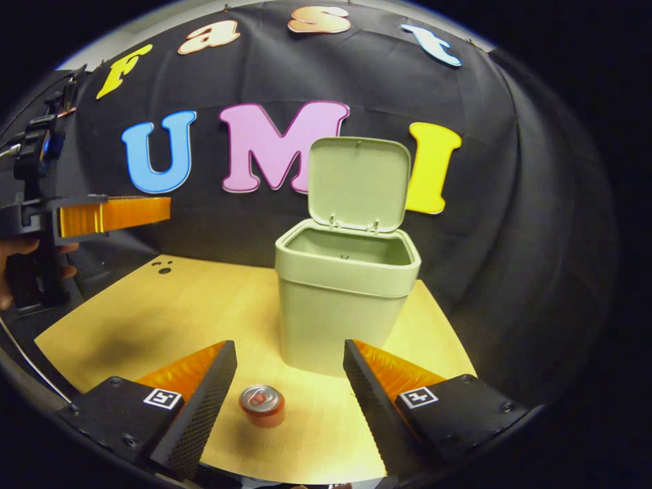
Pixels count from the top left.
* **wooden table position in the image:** (x=172, y=313)
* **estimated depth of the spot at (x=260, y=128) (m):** 0.494
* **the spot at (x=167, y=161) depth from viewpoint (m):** 0.502
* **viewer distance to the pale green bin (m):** 0.279
